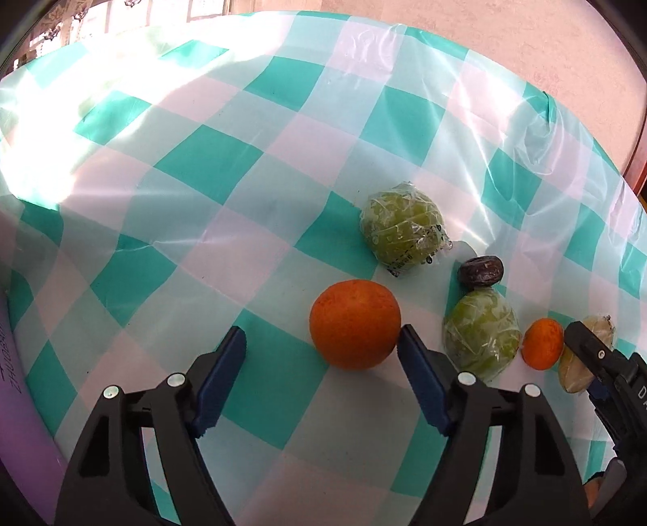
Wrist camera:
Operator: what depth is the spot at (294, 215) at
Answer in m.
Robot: 0.166 meters
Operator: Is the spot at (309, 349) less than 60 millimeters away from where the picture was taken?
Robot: no
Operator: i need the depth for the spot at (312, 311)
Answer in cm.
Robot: 11.6 centimeters
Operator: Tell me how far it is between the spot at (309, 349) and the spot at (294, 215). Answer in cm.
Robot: 8.9 centimeters
